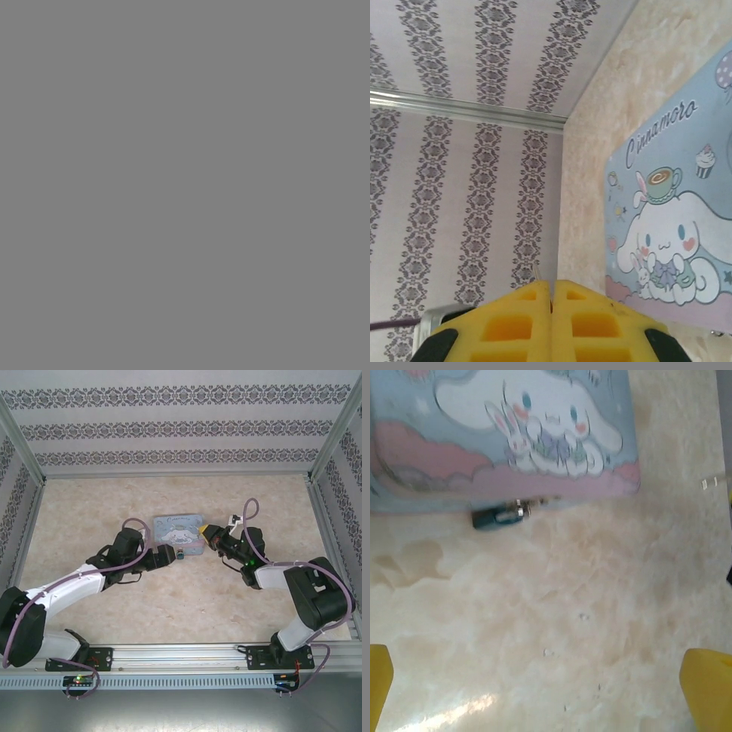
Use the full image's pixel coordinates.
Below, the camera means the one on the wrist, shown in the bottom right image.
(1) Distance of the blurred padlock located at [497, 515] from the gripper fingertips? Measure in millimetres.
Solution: 114
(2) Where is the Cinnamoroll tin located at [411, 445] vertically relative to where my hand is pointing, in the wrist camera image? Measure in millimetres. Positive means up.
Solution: +60
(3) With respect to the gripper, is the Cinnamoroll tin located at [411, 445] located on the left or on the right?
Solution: left
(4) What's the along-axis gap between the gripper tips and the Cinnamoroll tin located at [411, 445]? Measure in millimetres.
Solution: 46
